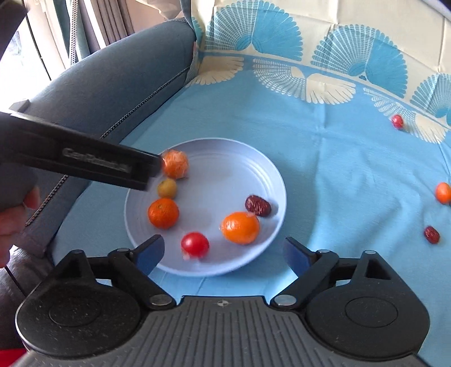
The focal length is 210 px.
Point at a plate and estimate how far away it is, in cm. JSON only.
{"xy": [227, 171], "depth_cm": 28.7}
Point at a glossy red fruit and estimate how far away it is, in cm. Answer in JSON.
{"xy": [194, 244], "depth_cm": 20.7}
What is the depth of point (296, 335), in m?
0.042
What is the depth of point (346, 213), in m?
0.237
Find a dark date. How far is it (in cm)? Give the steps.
Location: (257, 205)
Edge pixels: (246, 200), (270, 212)
Size in the image = sqrt((270 - 246)**2 + (212 - 200)**2) = 27 px
Physical size ~ 3.2 cm
Distance = focal length * physical size / size in the image = 210 * 3.2 / 27 = 24.9 cm
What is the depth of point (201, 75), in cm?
51.1
